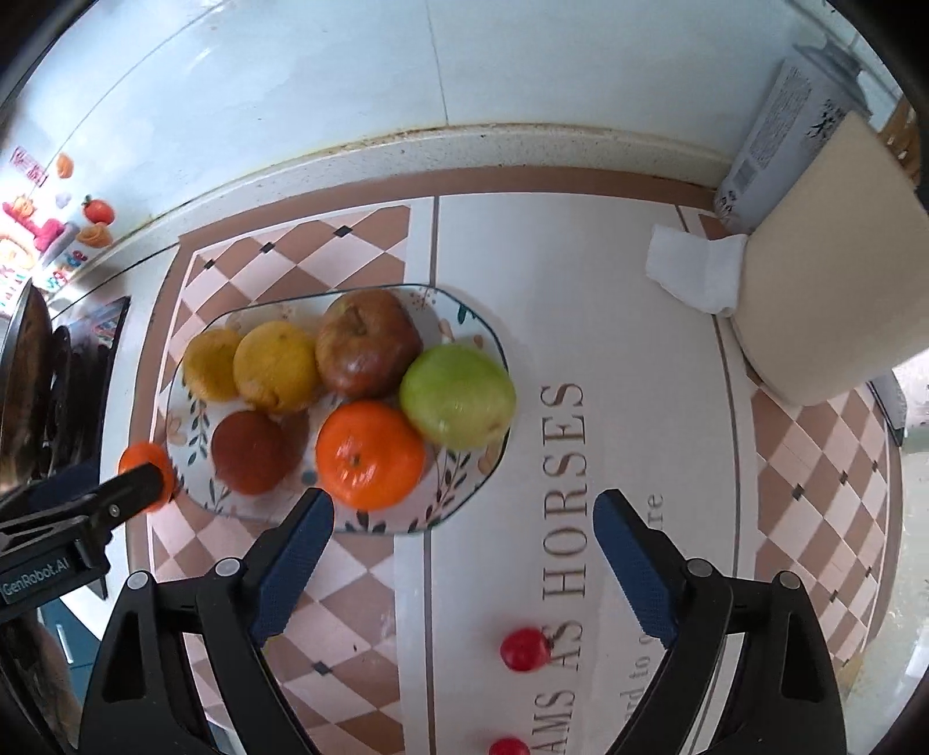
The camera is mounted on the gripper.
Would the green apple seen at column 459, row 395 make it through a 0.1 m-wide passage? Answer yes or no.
yes
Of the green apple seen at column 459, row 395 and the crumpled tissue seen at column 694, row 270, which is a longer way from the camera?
crumpled tissue
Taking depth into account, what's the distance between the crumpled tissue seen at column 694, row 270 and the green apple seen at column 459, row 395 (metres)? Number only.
0.221
